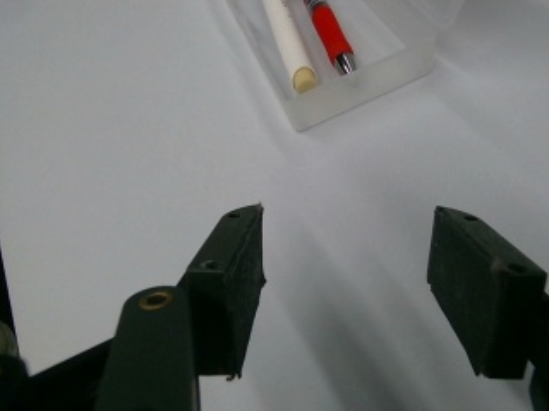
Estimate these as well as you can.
Which is the more distant of the spot at (405, 148) and the spot at (345, 312)?
A) the spot at (345, 312)
B) the spot at (405, 148)
Answer: B) the spot at (405, 148)
I need to know: is the spot at (64, 312) nearer the camera than the spot at (119, 23) is?
A) No
B) Yes
Answer: B) Yes
What's the camera's distance to the spot at (325, 141)?
A) 13.1 in
B) 6.3 in
Answer: B) 6.3 in
Using depth, how far is the spot at (500, 326) from the spot at (512, 281)?
A) 0.8 in
B) 3.7 in
C) 0.4 in
D) 1.7 in
Answer: C) 0.4 in
